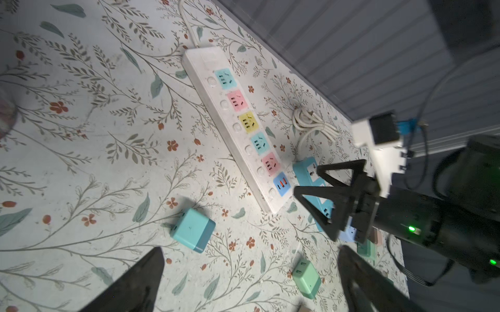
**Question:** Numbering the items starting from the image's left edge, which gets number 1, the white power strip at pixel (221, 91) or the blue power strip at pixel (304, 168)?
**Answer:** the white power strip

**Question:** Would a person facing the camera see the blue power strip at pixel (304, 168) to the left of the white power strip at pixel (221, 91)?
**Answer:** yes

